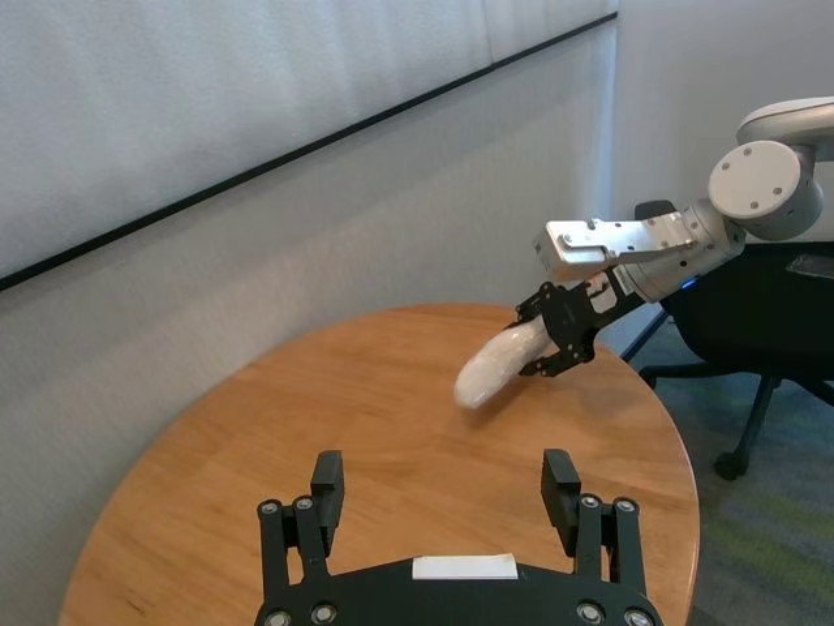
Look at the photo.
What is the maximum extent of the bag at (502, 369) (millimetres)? Taking its longest dimension, the bag at (502, 369) measures about 116 millimetres.
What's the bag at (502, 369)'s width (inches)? To fit around the bag at (502, 369), the fingers should spread 1.7 inches.
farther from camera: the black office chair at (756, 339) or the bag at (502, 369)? Comparing the black office chair at (756, 339) with the bag at (502, 369), the object at greater depth is the black office chair.
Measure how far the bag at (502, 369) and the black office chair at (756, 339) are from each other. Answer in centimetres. In the real scene, the bag at (502, 369) and the black office chair at (756, 339) are separated by 74.9 centimetres, point to point.
